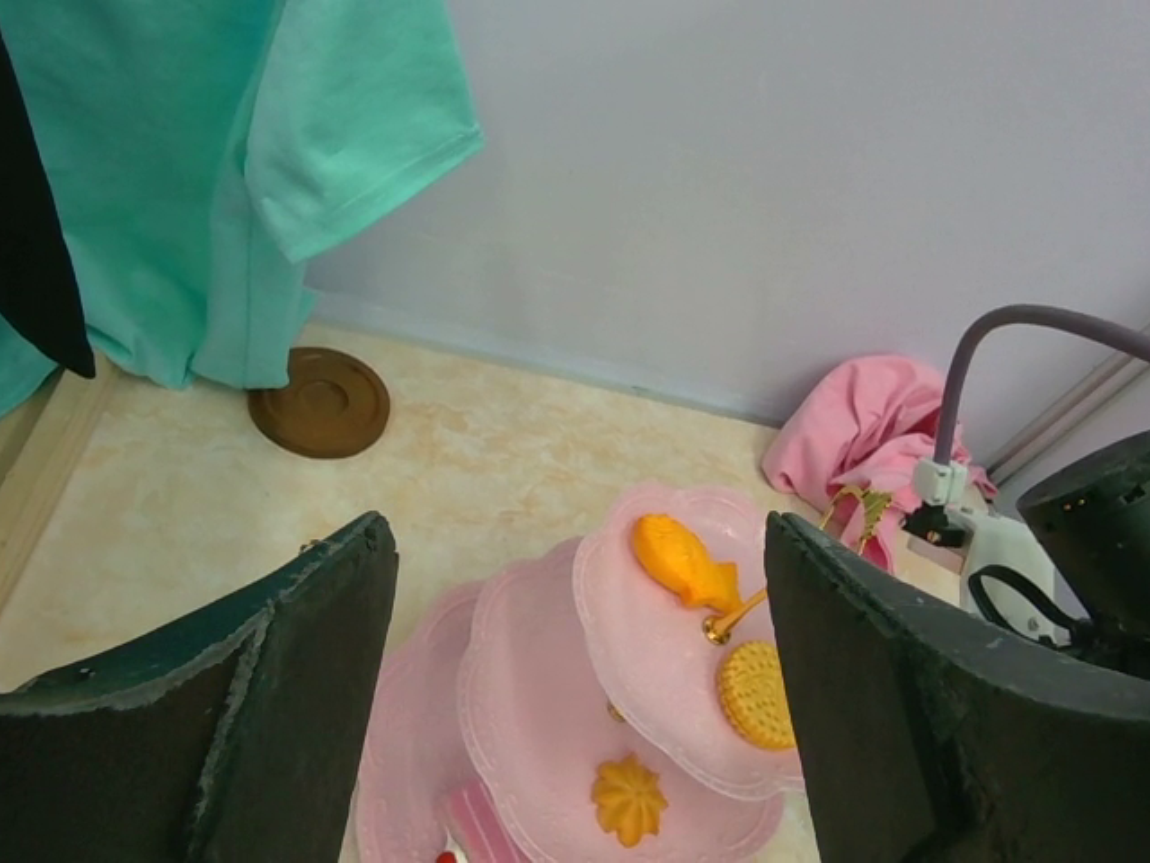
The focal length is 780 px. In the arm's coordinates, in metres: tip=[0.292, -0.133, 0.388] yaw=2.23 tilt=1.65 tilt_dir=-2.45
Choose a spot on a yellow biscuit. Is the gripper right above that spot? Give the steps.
Yellow biscuit: at (748, 678)
Going straight down, the gripper lands: below the picture
Error right in the picture ~ 0.145 m
Error up in the picture ~ 0.075 m
Picture right, in the arm's axes = (cos(yaw), sin(yaw)) = (cos(2.23), sin(2.23)) = (-0.612, 0.790)
Picture up, in the arm's axes = (-sin(yaw), cos(yaw)) = (-0.790, -0.612)
Move = error right * picture right + error up * picture up = 0.145 * (-0.612, 0.790) + 0.075 * (-0.790, -0.612) = (-0.148, 0.069) m
Target = tip + move = (0.292, -0.133) + (-0.148, 0.069) = (0.144, -0.064) m
Length of the move = sqrt((-0.148)**2 + 0.069**2) = 0.163 m
Lined up (within 0.02 m)? 0.163 >= 0.02, so no
